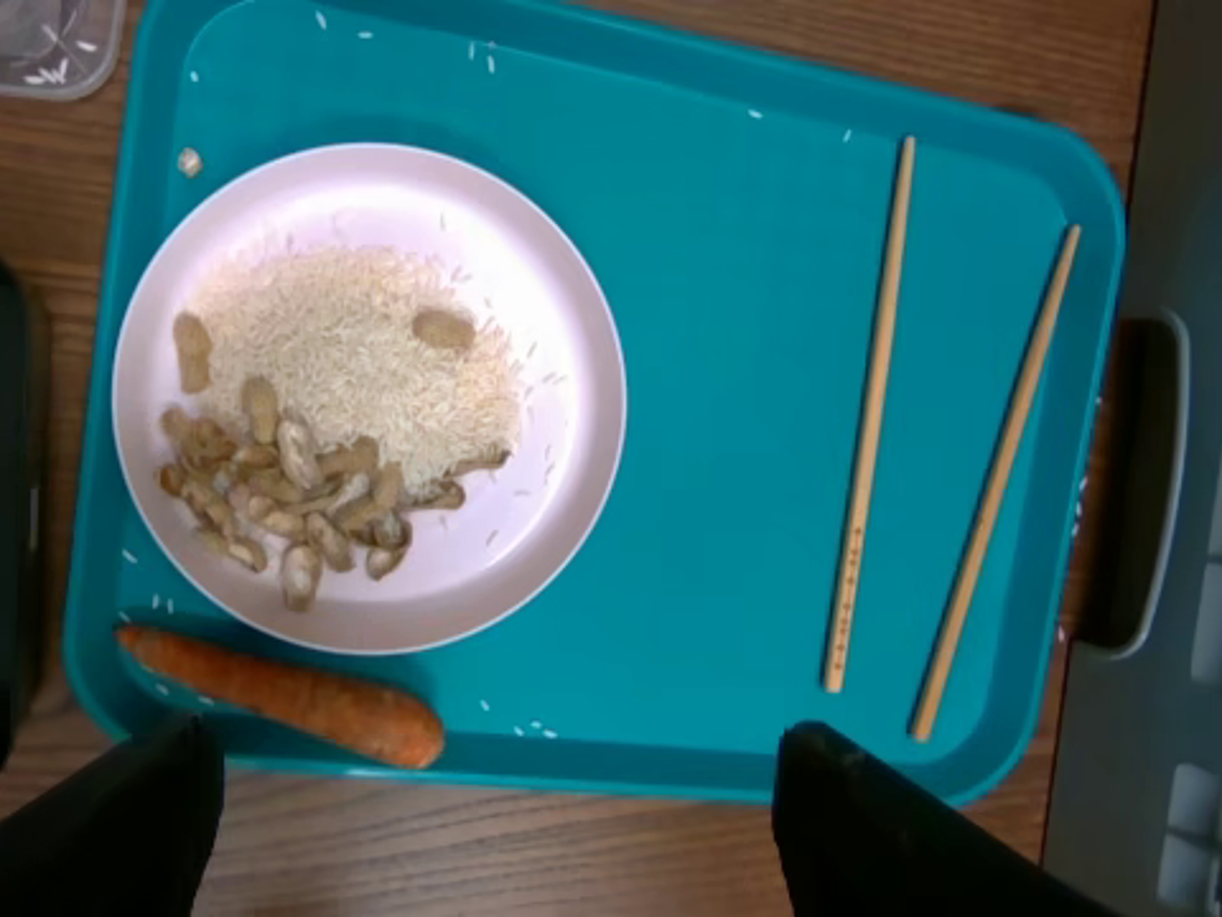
width of the round plate @ 360,192 in scene (cm): 18.7
distance camera to the orange carrot @ 360,714 (cm): 30.4
the orange carrot @ 360,714 to the teal tray @ 698,151 straight line (cm): 25.8
